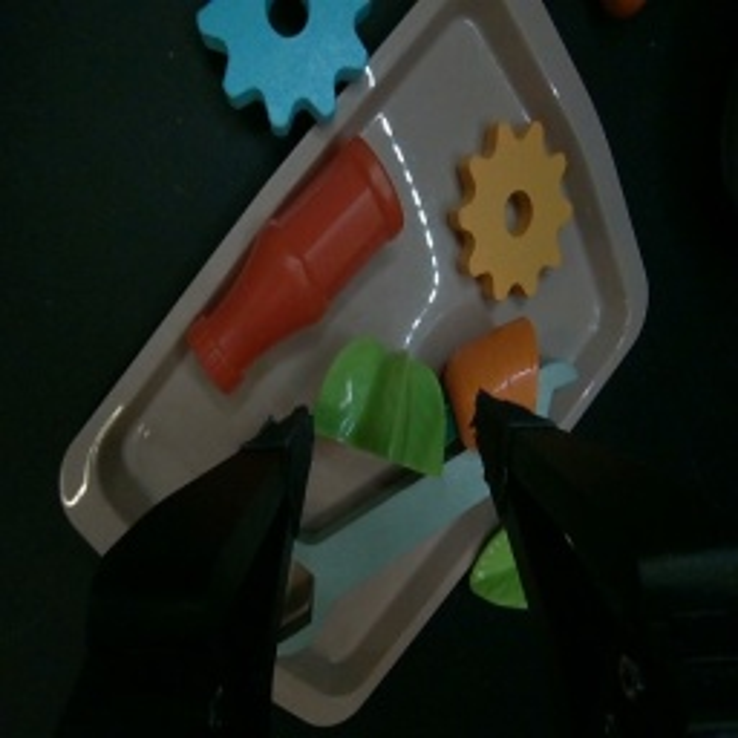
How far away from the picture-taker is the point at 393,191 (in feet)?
0.477

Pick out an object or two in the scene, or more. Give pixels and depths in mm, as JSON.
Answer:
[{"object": "pale tray", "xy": [174, 433], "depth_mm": 168}, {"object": "yellow gear", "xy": [517, 209], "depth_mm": 188}]

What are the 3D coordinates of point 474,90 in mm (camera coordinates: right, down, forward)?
(41, -82, 178)

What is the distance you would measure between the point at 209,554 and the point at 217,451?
10.4 centimetres

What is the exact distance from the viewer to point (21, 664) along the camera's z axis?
0.543 feet

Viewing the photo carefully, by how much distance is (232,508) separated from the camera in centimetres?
8.7

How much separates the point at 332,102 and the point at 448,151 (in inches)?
2.08

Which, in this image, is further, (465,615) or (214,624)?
(465,615)

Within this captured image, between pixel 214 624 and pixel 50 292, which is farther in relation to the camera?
pixel 50 292

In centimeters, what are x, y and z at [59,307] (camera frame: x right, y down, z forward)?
(-10.5, -1.5, 15.1)

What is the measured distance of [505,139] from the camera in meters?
0.176

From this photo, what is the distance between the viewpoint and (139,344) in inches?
6.30

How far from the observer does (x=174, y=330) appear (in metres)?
0.153

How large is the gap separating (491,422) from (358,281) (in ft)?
0.237

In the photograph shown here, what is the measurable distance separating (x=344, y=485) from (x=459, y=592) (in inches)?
3.01

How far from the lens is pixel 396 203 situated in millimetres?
147

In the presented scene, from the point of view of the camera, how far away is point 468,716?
0.767ft
